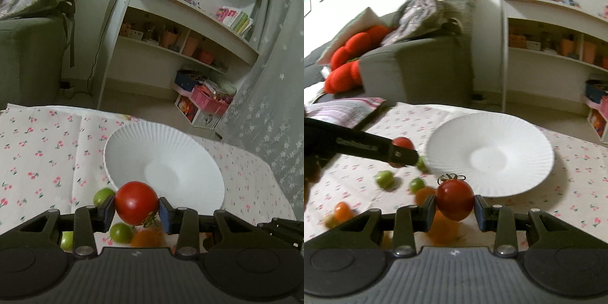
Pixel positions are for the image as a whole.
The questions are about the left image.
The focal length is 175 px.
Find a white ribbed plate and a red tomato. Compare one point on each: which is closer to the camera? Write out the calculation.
White ribbed plate: at (189, 145), depth ≈ 33.9 cm
Red tomato: at (136, 202), depth ≈ 13.2 cm
Comparison: 13.2 < 33.9
Closer to the camera: red tomato
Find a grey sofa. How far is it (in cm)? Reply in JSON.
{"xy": [13, 58], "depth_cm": 23.0}
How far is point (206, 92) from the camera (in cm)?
106.9
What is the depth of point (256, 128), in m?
0.867
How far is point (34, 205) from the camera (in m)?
0.201
